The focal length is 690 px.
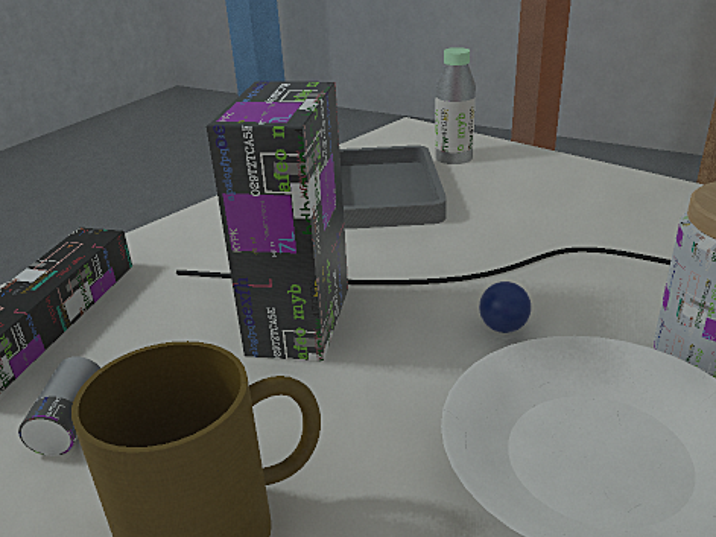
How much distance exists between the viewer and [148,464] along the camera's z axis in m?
0.300

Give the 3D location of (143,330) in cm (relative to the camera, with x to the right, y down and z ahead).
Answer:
(-17.2, 5.0, 56.0)

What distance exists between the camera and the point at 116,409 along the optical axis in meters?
0.360

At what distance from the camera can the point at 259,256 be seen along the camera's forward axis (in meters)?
0.475

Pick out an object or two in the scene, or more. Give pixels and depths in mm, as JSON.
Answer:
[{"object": "battery", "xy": [53, 409], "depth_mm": 432}, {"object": "box", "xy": [20, 320], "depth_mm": 513}, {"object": "bottle", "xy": [455, 108], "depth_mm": 808}]

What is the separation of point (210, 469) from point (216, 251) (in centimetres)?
38.0

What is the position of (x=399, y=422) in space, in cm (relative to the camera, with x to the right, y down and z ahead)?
(2.7, 10.1, 45.2)

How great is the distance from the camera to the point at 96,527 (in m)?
0.390

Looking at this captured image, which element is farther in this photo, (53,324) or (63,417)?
(53,324)

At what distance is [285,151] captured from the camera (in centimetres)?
43.3

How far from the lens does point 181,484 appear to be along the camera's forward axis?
1.014 feet

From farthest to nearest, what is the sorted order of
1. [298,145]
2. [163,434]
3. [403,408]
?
[403,408] > [298,145] > [163,434]

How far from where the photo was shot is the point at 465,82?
0.798 m

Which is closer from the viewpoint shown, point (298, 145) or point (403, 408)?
point (298, 145)

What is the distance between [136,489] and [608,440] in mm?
279

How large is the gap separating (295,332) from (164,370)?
0.145 metres

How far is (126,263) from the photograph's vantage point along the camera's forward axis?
25.30 inches

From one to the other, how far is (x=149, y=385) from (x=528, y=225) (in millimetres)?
440
